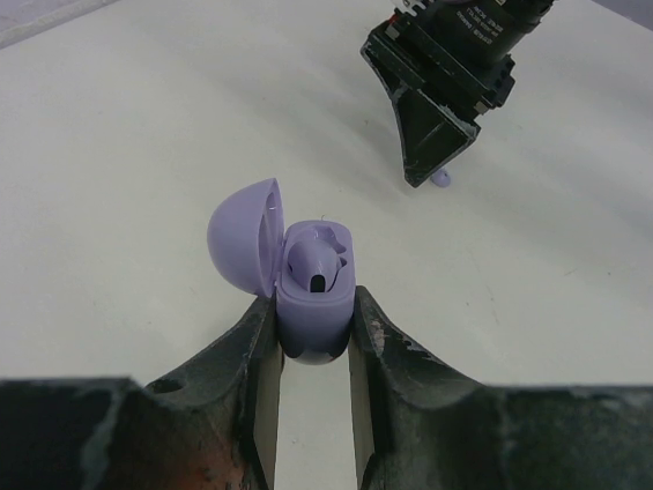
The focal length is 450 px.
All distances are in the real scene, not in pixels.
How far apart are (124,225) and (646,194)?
18.56 inches

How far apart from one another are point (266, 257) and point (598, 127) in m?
0.473

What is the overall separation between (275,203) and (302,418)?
21.5 cm

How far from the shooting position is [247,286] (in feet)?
0.366

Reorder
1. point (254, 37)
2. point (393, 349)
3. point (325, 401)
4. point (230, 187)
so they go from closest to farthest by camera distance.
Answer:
point (393, 349) → point (325, 401) → point (230, 187) → point (254, 37)

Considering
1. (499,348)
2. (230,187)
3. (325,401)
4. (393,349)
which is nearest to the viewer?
(393,349)

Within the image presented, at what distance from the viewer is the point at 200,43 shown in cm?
49.5

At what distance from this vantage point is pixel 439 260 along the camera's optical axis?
371 mm

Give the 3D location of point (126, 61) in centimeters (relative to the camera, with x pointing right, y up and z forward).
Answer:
(-21.3, 19.5, 47.2)

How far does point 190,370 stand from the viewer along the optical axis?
8.3 centimetres

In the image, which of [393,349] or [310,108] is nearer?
[393,349]

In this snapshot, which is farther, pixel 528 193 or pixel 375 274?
pixel 528 193

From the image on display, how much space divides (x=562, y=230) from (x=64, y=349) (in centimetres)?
40.9

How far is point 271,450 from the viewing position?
0.350ft

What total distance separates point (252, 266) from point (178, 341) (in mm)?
243

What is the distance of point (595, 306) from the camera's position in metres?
0.358

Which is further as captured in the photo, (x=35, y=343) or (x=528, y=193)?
(x=528, y=193)

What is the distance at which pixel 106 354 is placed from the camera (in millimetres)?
318

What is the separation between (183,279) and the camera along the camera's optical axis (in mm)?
350

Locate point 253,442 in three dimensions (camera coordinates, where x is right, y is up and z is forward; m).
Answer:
(-0.013, -0.034, 0.079)

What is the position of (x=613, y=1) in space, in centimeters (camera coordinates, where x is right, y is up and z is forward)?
(39.8, 33.8, 61.7)

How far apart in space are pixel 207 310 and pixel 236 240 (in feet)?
0.803

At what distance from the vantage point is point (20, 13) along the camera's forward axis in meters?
0.469
